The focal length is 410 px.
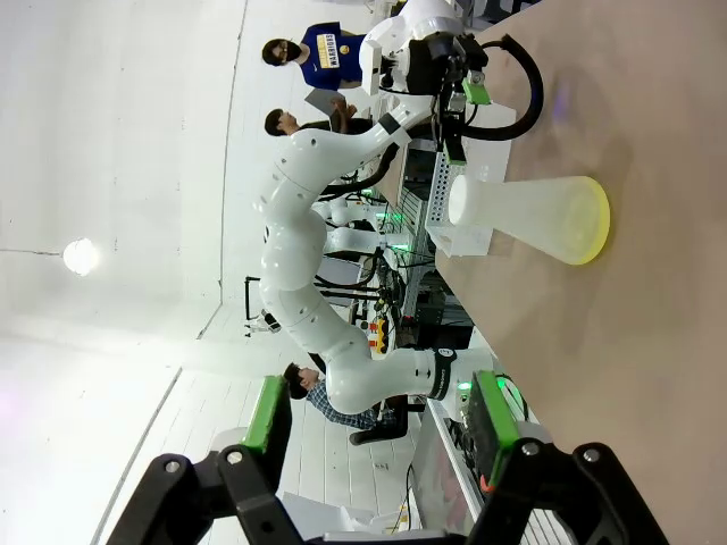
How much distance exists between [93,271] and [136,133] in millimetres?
1664

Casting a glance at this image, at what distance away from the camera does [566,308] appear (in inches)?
18.38

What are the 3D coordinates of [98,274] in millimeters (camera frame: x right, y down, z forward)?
(-3097, -38, 4022)

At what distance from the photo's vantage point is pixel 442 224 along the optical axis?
0.893 metres

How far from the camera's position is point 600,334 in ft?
1.296

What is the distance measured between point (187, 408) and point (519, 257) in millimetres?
2992

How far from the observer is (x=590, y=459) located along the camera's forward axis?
0.286 ft

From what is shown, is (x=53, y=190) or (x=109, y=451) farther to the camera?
(x=53, y=190)

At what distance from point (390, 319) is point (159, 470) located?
2.086 meters

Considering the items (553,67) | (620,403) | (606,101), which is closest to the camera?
(620,403)

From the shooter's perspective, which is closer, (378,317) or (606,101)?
(606,101)

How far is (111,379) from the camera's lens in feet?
9.577

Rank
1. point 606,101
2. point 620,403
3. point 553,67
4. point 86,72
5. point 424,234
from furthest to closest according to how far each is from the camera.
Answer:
1. point 86,72
2. point 424,234
3. point 553,67
4. point 606,101
5. point 620,403

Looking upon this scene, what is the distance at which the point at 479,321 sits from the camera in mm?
735

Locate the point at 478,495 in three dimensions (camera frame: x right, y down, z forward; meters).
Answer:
(0.256, 0.500, 0.826)

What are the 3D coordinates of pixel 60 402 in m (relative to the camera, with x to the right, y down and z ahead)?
(-2.395, 0.977, 2.463)

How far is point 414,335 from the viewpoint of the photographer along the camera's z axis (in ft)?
7.153

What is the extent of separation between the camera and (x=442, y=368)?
909 mm

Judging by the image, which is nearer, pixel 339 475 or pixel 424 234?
pixel 424 234

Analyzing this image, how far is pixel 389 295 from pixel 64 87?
4.063 meters

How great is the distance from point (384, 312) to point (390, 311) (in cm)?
7.6

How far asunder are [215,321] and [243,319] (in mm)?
320

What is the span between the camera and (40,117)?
3.173 m
